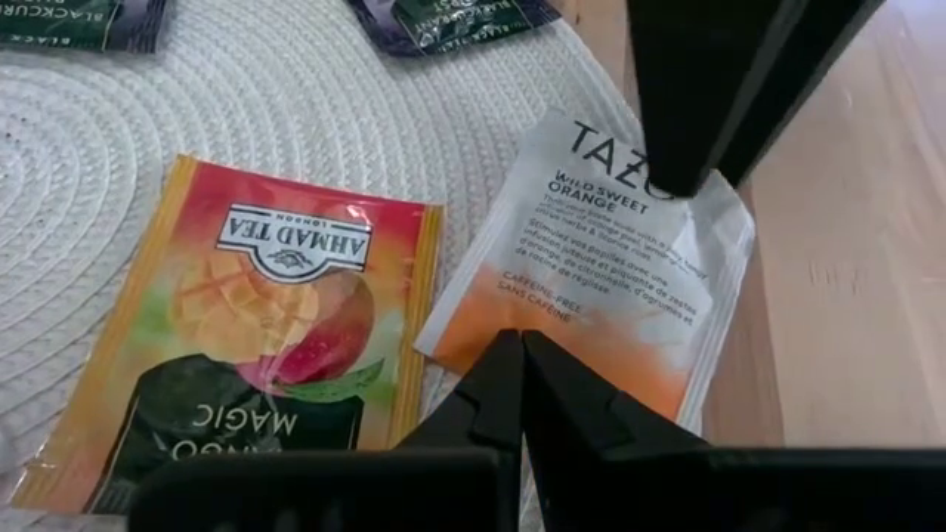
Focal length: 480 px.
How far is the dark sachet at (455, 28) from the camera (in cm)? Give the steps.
True size ≈ 4.4 cm
Edge pixels: (364, 28), (537, 28)
Size in the image = 537 - 364 = 173 px
Distance from the camera = focal length · true size / size in the image = 480 · 4.4 / 173 = 12.2 cm
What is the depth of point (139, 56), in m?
0.100
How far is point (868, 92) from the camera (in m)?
0.142
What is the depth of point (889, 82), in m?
0.146
